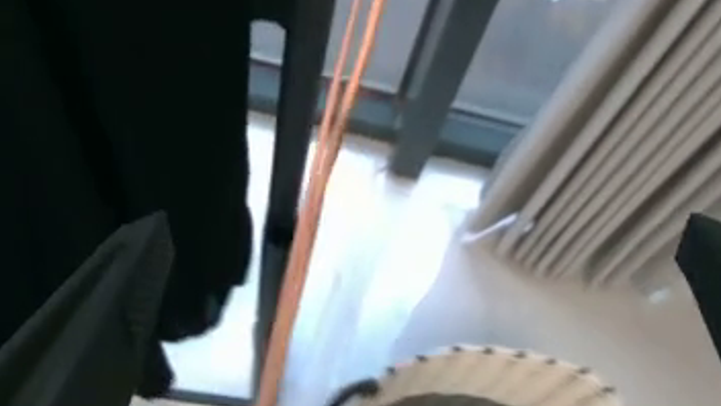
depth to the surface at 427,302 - 1.42 m.
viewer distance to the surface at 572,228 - 1.36 m.
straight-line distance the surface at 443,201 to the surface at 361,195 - 0.23 m.
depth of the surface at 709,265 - 0.23 m.
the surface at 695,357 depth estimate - 1.49 m.
